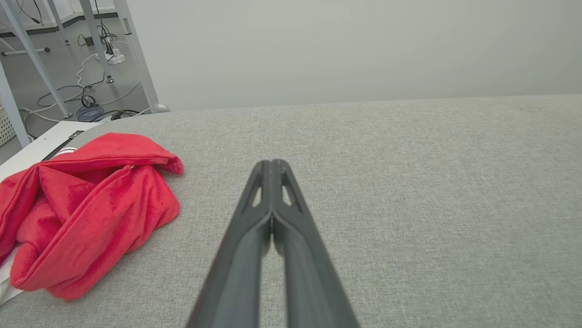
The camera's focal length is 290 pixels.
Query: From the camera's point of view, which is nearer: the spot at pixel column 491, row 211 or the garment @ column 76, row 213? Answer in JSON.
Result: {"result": "garment @ column 76, row 213"}
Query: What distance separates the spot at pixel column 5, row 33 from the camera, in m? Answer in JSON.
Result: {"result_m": 1.979}
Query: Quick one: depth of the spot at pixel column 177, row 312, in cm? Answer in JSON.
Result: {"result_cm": 21.3}
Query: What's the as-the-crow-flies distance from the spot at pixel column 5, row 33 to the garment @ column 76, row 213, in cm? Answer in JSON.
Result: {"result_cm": 300.8}
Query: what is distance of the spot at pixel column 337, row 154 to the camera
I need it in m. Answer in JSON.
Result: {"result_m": 0.343}
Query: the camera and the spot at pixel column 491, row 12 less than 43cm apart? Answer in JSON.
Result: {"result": false}
